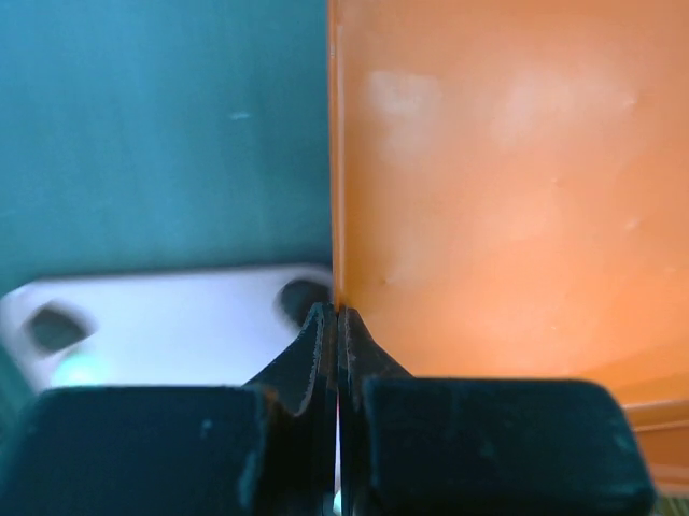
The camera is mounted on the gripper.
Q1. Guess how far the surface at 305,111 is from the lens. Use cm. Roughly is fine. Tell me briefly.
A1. The surface at 305,111 has a depth from the camera of 17 centimetres.

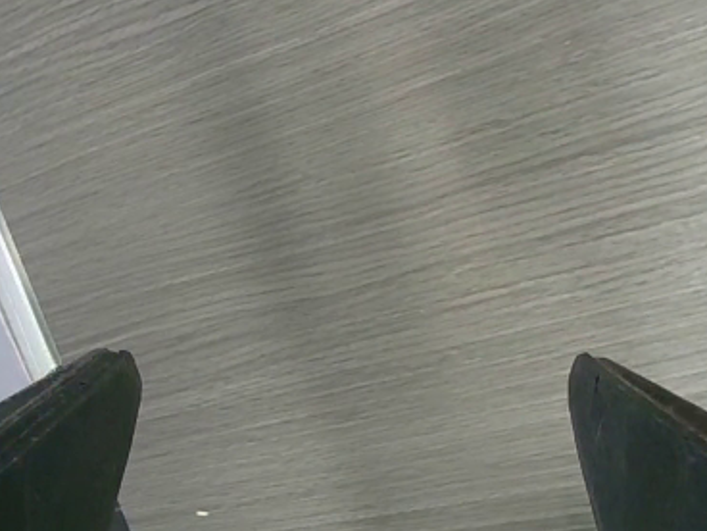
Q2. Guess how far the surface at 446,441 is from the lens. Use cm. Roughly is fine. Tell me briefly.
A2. The surface at 446,441 has a depth from the camera of 31 centimetres.

